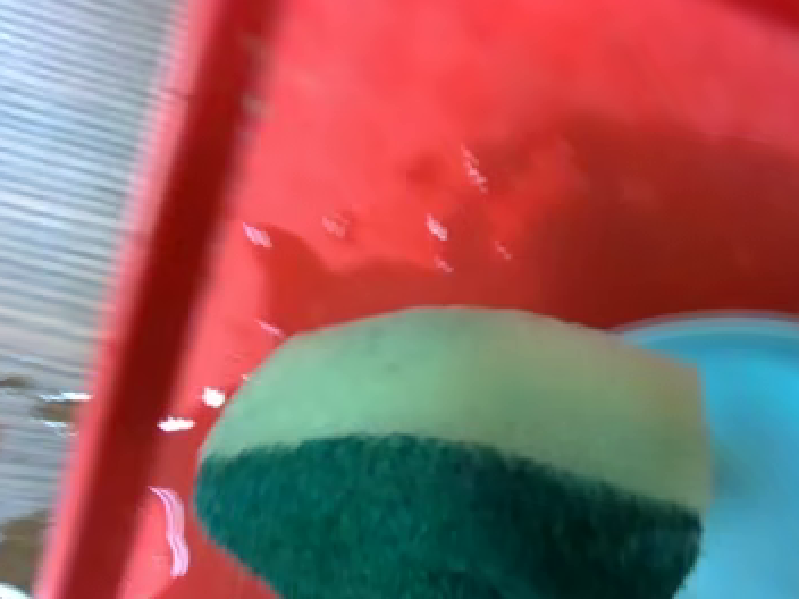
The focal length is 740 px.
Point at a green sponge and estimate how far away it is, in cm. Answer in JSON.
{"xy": [457, 470], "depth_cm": 7.3}
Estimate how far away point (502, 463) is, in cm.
7.4
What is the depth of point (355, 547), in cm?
7.8
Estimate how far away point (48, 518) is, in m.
0.165
